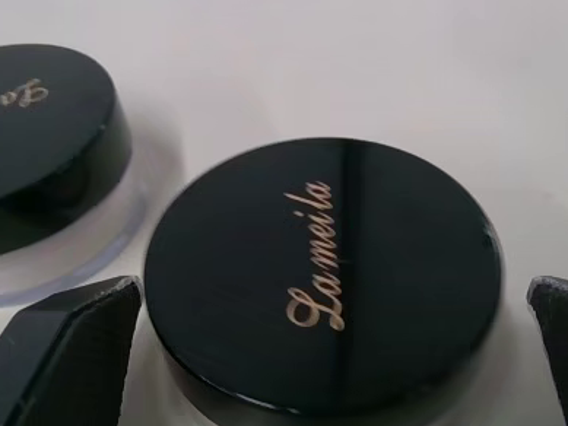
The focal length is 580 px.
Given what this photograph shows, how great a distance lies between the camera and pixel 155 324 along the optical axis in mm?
74

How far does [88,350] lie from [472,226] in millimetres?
57

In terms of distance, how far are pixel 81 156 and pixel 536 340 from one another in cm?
8.7

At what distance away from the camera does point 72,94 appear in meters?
0.112

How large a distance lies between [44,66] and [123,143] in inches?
0.97

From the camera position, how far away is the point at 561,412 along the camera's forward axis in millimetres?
91

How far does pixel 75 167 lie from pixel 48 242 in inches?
0.59

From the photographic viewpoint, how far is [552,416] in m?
0.091

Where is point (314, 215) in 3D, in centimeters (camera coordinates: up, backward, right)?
(0.0, -8.7, 0.5)

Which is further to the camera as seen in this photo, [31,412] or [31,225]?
[31,225]

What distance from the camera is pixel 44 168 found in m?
0.098

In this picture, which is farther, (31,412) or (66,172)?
(66,172)

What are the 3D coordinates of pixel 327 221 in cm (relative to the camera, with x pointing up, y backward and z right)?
(-0.1, -8.6, 0.6)

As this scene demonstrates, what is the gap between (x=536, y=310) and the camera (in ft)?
0.318

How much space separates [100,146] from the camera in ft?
0.344

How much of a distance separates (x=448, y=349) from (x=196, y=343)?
0.104 ft

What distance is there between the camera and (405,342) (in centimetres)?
7.1

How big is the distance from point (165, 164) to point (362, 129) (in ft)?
0.161

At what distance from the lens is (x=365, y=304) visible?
7.5cm

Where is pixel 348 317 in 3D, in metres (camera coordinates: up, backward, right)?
(-0.014, -0.074, 0.008)
